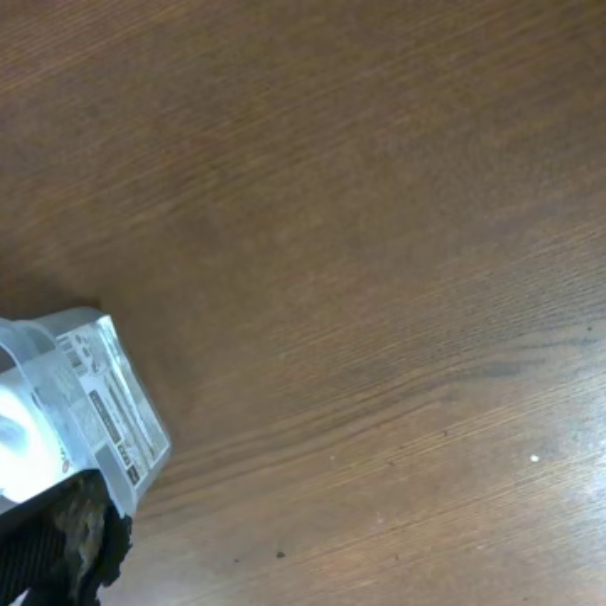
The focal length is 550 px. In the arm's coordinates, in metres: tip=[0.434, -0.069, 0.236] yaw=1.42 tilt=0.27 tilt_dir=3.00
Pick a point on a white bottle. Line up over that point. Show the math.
White bottle: at (4, 460)
Where the gripper would land: (376, 293)
Error right in the image ≈ -0.167 m
Error up in the image ≈ -0.061 m
Image right, in the arm's axes = (cos(yaw), sin(yaw)) = (cos(1.42), sin(1.42)) = (0.150, 0.989)
Image up, in the arm's axes = (-sin(yaw), cos(yaw)) = (-0.989, 0.150)
Move = error right * image right + error up * image up = -0.167 * (0.150, 0.989) + (-0.061) * (-0.989, 0.150) = (0.035, -0.174) m
Target = tip + move = (0.434, -0.069) + (0.035, -0.174) = (0.469, -0.243) m
Distance to move = sqrt(0.035^2 + (-0.174)^2) = 0.177 m
Lined up to begin with (within 0.02 m)? 0.177 >= 0.02, so no
